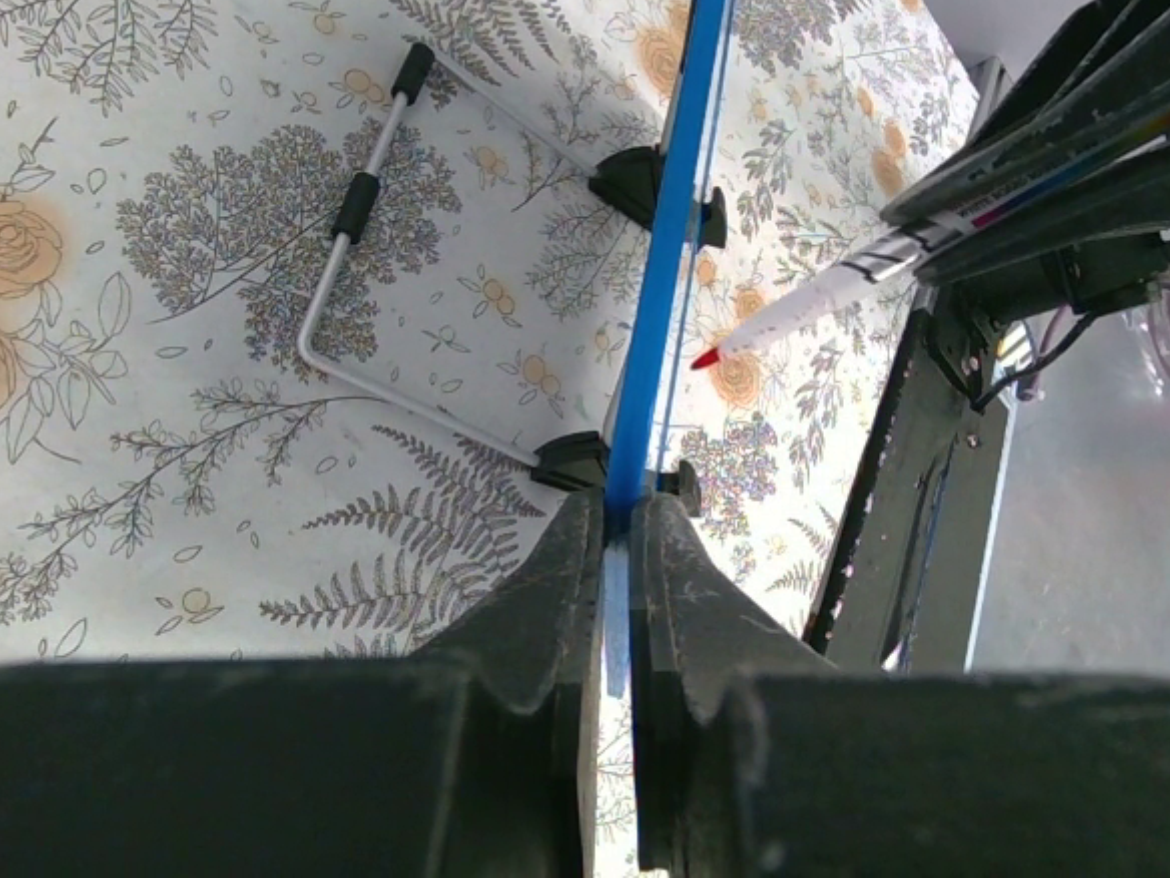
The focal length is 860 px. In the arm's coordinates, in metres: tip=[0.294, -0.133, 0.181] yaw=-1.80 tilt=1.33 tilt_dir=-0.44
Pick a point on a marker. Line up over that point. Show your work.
Marker: at (900, 251)
Spot straight below the gripper: (284, 615)
Offset right in the image ≈ 0.060 m
Offset up in the image ≈ 0.066 m
Image right, in the arm's axes = (cos(yaw), sin(yaw)) = (cos(-1.80), sin(-1.80)) = (-0.227, -0.974)
Image up, in the arm's axes = (-sin(yaw), cos(yaw)) = (0.974, -0.227)
Move = offset right × image right + offset up × image up = 0.060 × (-0.227, -0.974) + 0.066 × (0.974, -0.227) = (0.051, -0.073) m
New position = tip + move = (0.294, -0.133) + (0.051, -0.073) = (0.345, -0.206) m
Distance to move = √(0.051² + (-0.073)²) = 0.089 m
Lined up already (within 0.02 m)? 0.089 ≥ 0.02, so no
